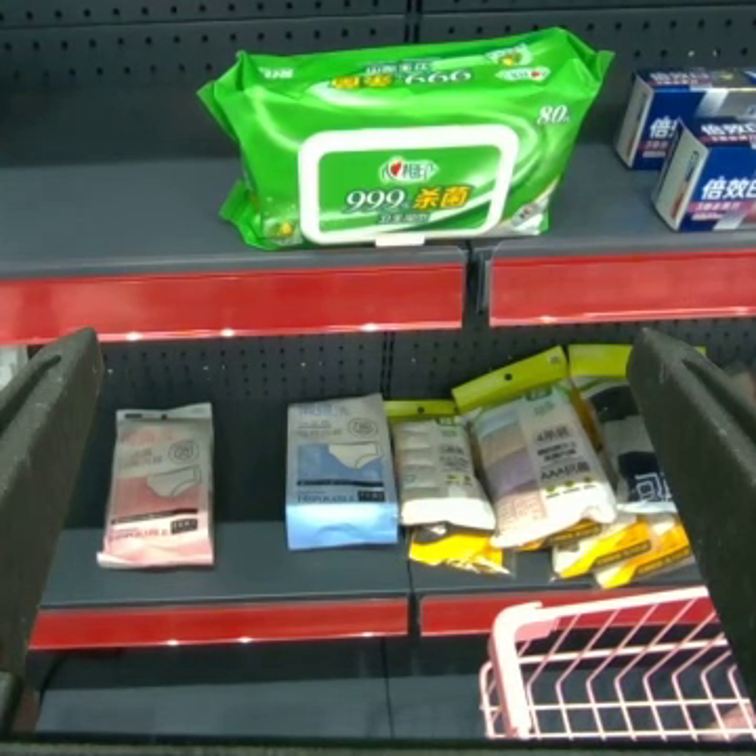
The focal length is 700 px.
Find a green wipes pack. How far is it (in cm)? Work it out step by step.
Pixel: (406, 139)
Opposite edges: (243, 155), (578, 130)
Apparent size = √((578 - 243)² + (155 - 130)²) = 336 px
Real size ≈ 16.9 cm
Depth = focal length · real size / apparent size = 700 · 16.9 / 336 = 35.2 cm
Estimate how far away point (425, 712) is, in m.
0.960
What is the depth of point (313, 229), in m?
0.378
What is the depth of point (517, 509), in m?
0.681
